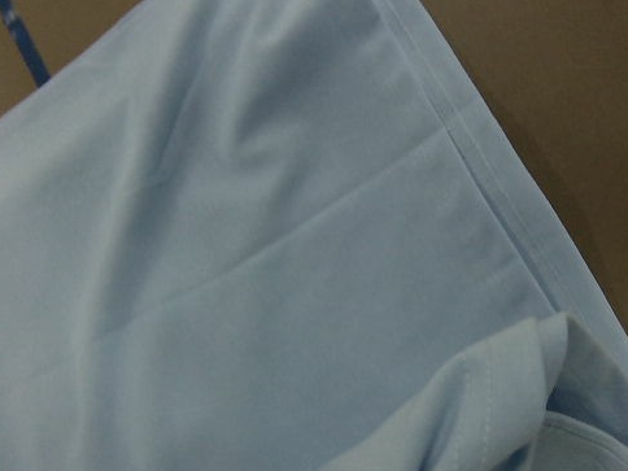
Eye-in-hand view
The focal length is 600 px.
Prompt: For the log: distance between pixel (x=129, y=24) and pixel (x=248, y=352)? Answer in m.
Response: ~0.179 m

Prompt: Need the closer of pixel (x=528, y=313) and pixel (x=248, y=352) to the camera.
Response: Pixel (x=528, y=313) is in front.

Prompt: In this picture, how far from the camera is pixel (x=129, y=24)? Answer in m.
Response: Close to 0.314 m.

